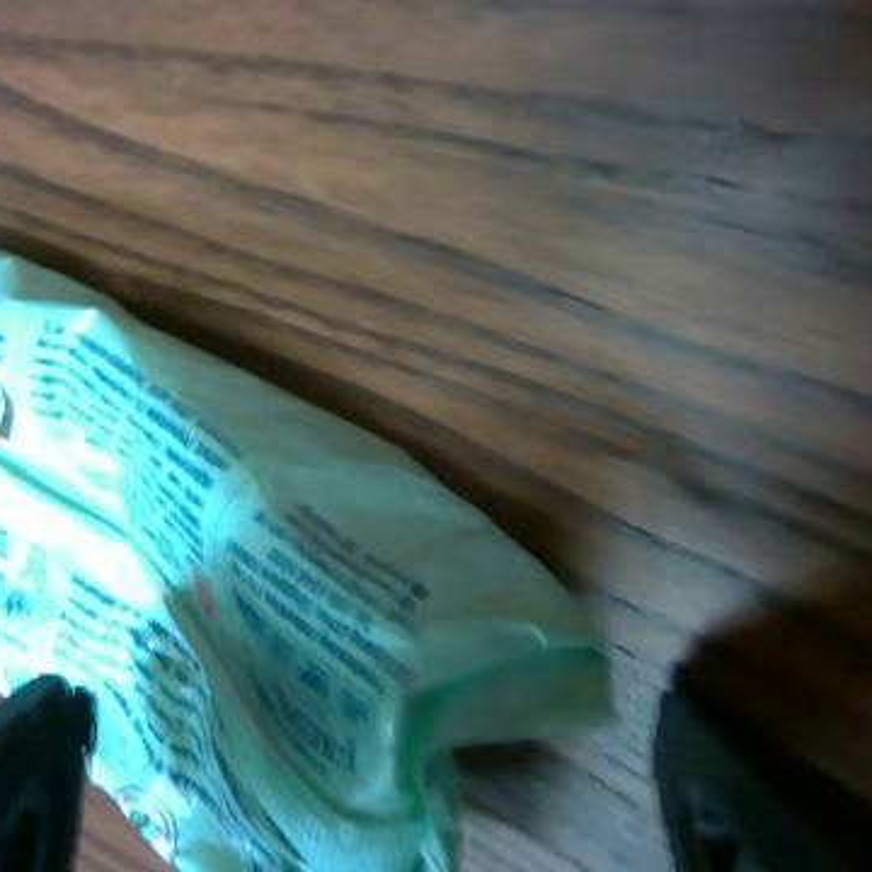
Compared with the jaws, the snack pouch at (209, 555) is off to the left.
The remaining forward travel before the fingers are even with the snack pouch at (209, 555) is 0.6cm.
